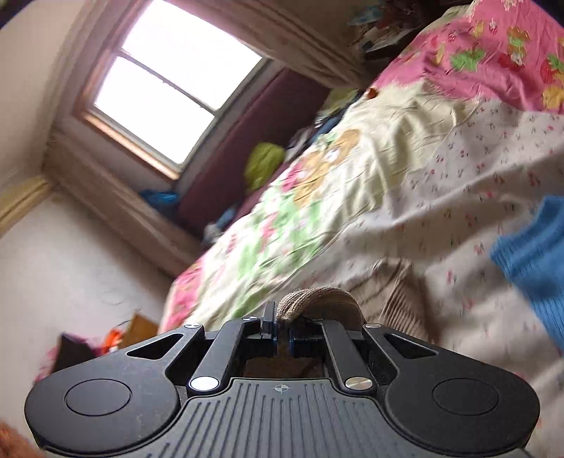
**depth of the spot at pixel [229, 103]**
roughly 6.1 feet

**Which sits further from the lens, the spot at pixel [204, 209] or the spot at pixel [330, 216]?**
the spot at pixel [204, 209]

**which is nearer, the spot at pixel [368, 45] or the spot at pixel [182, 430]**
the spot at pixel [182, 430]

